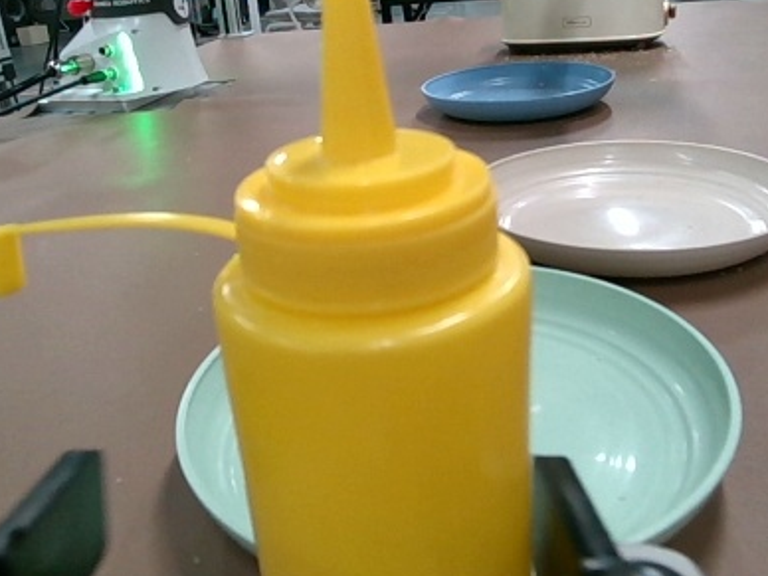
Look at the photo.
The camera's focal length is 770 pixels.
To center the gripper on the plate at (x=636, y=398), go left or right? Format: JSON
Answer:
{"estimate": "right"}
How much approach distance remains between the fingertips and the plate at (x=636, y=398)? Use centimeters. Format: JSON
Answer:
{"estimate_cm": 12.3}
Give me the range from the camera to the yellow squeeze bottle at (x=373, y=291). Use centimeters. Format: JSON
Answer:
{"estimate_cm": 8.6}
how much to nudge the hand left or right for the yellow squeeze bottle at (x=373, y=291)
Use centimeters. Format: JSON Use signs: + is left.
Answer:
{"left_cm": -1.0}
